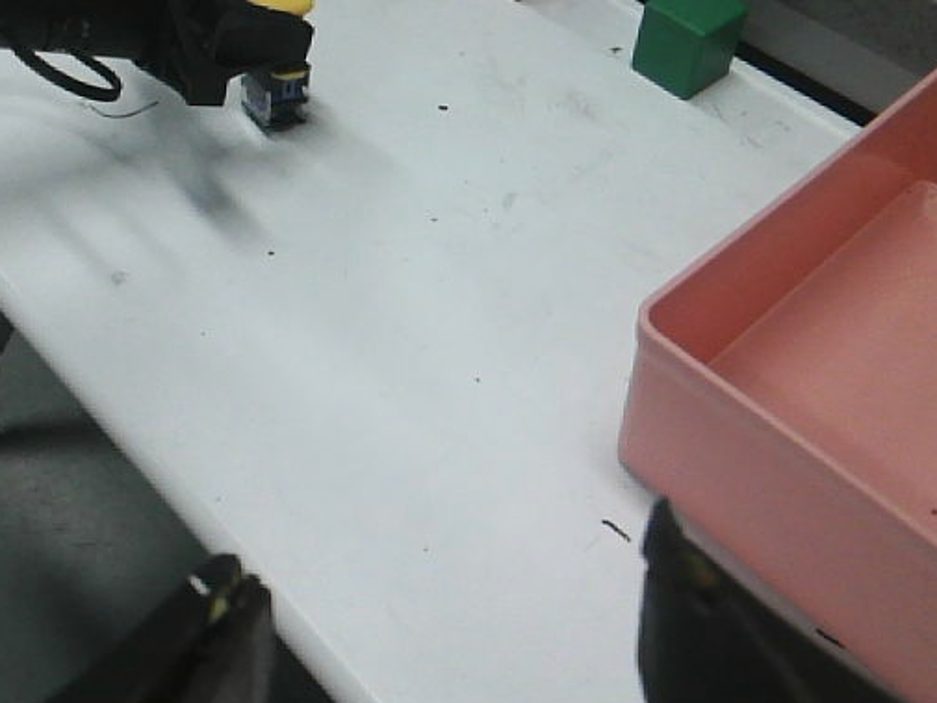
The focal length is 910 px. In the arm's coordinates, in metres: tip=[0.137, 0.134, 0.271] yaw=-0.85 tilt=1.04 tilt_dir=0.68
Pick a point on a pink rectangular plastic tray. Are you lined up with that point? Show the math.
Pink rectangular plastic tray: pixel (832, 396)
Spot straight below the gripper: below the image
Offset right in the image ≈ 0.207 m
Offset up in the image ≈ 0.225 m
Image right, in the arm's axes = (cos(yaw), sin(yaw)) = (cos(-0.85), sin(-0.85)) = (0.660, -0.751)
Image up, in the arm's axes = (-sin(yaw), cos(yaw)) = (0.751, 0.660)
Move = offset right × image right + offset up × image up = 0.207 × (0.660, -0.751) + 0.225 × (0.751, 0.660) = (0.306, -0.007) m
New position = tip + move = (0.137, 0.134) + (0.306, -0.007) = (0.443, 0.127) m
Distance to move = √(0.306² + (-0.007)²) = 0.306 m
Lined up (within 0.02 m)? 0.306 ≥ 0.02, so no
